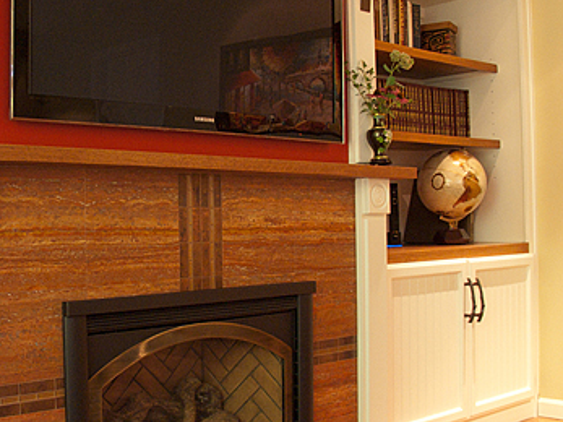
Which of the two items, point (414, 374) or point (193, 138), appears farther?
point (414, 374)

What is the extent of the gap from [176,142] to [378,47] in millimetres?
1286

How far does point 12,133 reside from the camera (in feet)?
6.66

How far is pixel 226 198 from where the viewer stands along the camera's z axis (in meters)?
2.51

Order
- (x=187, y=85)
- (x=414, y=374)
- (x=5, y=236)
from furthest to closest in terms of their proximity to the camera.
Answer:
(x=414, y=374) > (x=187, y=85) > (x=5, y=236)

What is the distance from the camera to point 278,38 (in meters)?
2.65

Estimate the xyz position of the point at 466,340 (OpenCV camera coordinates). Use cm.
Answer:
(82, 58, 353)

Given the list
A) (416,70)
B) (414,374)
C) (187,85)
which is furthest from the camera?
(416,70)

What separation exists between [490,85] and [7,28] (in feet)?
9.13

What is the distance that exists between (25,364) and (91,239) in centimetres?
39

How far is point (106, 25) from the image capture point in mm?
2171

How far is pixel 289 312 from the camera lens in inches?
105

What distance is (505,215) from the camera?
409 cm

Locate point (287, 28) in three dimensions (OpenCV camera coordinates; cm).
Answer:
(2, -62, 270)

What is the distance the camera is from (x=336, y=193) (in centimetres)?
287

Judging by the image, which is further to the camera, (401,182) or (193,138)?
(401,182)

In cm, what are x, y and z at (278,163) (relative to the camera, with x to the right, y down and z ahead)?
(-1, -15, 253)

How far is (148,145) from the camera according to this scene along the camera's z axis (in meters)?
2.32

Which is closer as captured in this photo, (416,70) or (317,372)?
(317,372)

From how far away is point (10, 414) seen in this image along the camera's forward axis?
1.97 metres

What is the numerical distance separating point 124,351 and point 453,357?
5.78 ft

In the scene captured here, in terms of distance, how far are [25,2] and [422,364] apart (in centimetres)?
215

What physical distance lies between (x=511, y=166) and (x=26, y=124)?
2729 millimetres
